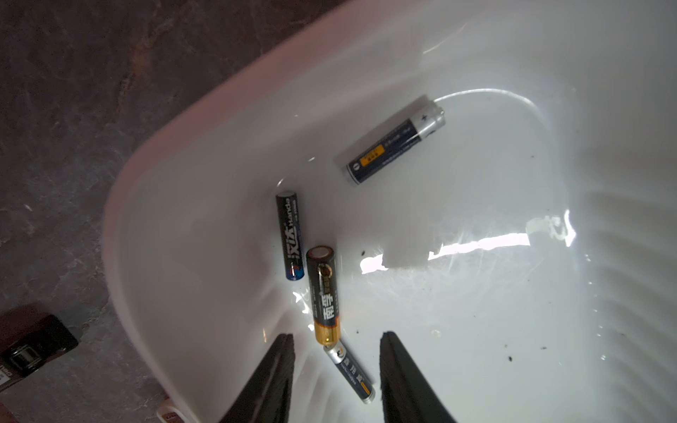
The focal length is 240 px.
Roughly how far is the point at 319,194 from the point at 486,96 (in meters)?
0.075

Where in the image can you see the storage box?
[183,238]

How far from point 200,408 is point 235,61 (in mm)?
127

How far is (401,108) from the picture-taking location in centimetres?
9.4

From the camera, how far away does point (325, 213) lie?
0.116 m

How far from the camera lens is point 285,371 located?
0.274 ft

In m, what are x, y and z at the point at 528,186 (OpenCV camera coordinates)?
(0.076, -0.009, 0.093)

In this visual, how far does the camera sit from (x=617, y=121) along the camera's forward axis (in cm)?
8.2

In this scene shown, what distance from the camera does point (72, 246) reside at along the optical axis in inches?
6.53

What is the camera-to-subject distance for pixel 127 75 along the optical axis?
0.381ft

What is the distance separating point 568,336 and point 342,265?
10.9 cm

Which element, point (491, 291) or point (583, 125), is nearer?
point (583, 125)

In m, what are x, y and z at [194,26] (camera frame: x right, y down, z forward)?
(-0.061, -0.074, 0.103)

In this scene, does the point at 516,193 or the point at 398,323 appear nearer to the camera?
the point at 516,193

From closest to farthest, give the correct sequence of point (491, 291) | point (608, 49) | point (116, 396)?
1. point (608, 49)
2. point (491, 291)
3. point (116, 396)

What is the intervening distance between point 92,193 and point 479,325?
232mm

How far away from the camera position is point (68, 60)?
0.120m

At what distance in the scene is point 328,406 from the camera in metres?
0.143
